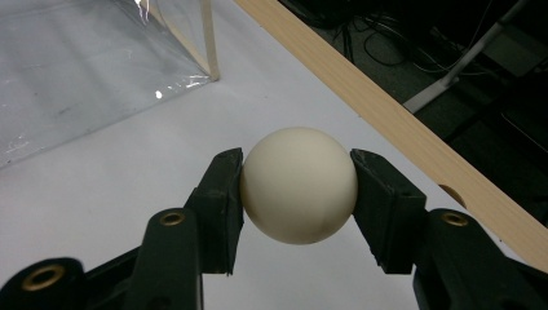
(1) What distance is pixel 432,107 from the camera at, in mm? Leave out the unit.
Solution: 1358
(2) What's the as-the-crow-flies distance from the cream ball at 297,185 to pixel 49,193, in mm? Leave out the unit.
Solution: 249
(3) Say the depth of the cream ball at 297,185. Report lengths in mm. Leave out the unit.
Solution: 80
